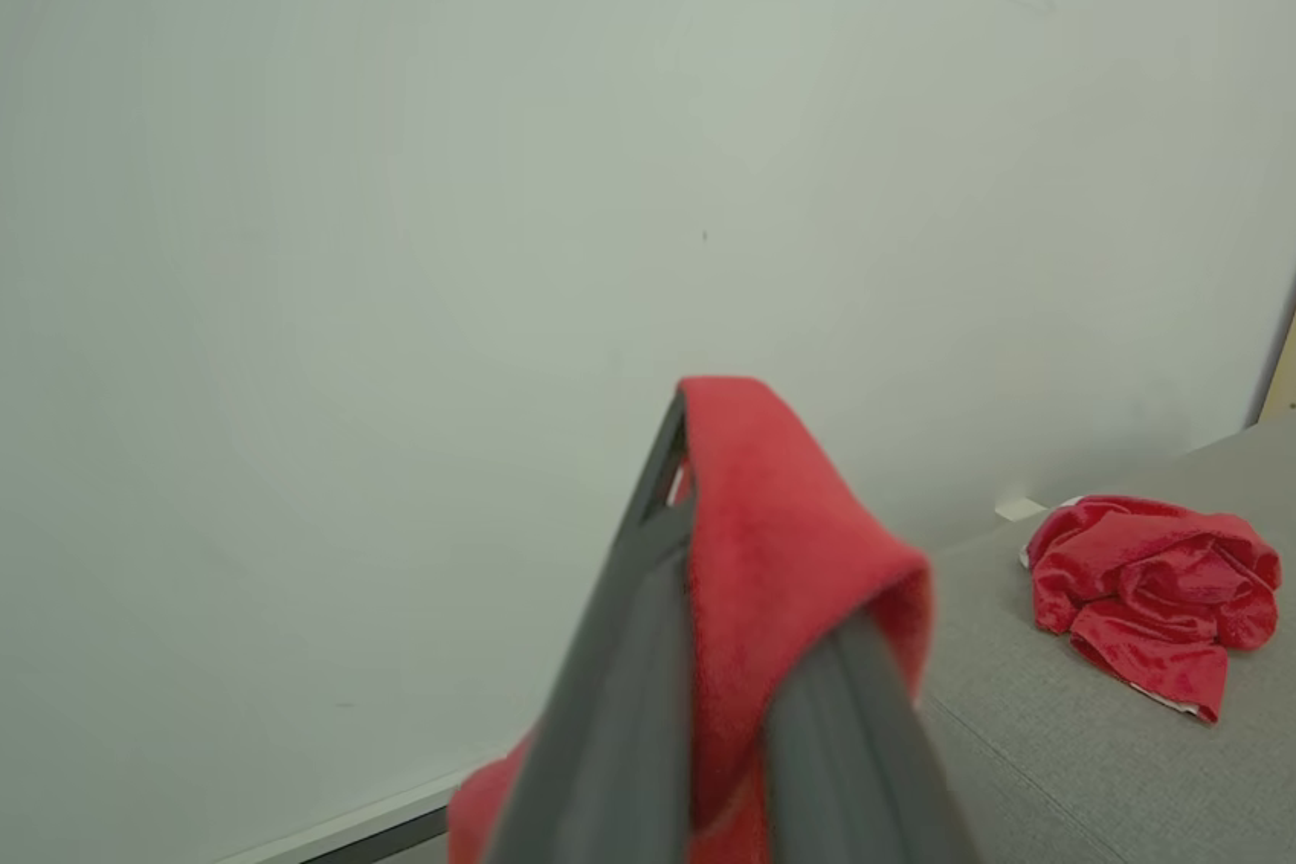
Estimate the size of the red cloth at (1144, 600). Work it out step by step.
Actual span ~ 13.2 cm
Opposite edges: (1109, 670), (1190, 510)
Span in pixels = sqrt((1190 - 1109)**2 + (670 - 510)**2) = 179 px
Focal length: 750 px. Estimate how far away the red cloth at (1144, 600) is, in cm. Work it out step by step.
Distance from the camera = focal length * actual span / span in pixels = 750 * 13.2 / 179 = 55.3 cm
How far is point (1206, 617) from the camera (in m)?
0.53
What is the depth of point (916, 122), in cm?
78.2
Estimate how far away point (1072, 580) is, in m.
0.58
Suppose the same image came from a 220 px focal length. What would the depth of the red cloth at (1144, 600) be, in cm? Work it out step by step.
Distance from the camera = focal length * actual span / span in pixels = 220 * 13.2 / 179 = 16.2 cm
